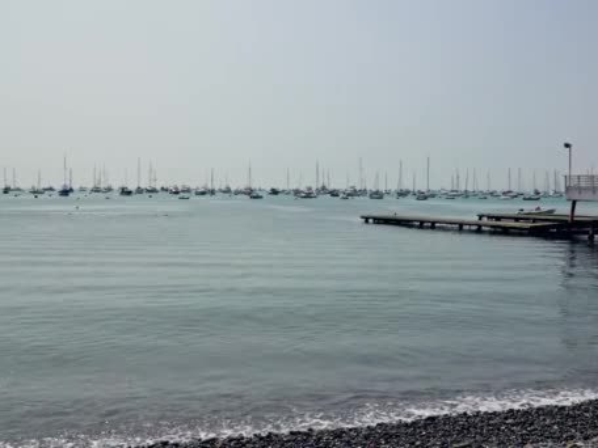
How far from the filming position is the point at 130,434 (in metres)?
11.7

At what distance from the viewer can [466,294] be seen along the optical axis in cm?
2659

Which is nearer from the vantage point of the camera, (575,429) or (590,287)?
(575,429)

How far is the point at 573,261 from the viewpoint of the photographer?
39.3 metres

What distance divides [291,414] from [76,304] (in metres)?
14.0

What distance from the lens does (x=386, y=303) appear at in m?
24.6

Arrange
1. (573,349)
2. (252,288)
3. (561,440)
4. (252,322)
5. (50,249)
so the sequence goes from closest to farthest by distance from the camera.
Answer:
(561,440), (573,349), (252,322), (252,288), (50,249)

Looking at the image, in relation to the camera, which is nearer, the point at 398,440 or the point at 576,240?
the point at 398,440

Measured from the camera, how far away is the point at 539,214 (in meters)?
76.4

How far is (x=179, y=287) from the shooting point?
28888 millimetres

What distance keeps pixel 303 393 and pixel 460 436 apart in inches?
154

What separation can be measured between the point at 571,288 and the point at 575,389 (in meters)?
15.7

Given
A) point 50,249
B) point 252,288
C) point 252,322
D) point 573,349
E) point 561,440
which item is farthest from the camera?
point 50,249

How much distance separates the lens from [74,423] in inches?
481

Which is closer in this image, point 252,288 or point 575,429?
point 575,429

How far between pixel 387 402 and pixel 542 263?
27.0m

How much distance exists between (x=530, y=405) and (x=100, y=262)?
99.9ft

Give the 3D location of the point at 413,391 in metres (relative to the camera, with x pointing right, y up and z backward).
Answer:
(2.22, -3.24, -13.89)

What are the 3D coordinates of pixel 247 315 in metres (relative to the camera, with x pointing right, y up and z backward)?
(-1.59, -2.81, -22.41)

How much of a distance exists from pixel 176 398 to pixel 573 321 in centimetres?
1288

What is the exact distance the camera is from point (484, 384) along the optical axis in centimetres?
1428

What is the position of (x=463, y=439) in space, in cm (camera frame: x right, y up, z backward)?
(244, -320, -1061)

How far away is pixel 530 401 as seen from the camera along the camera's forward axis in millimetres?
12966
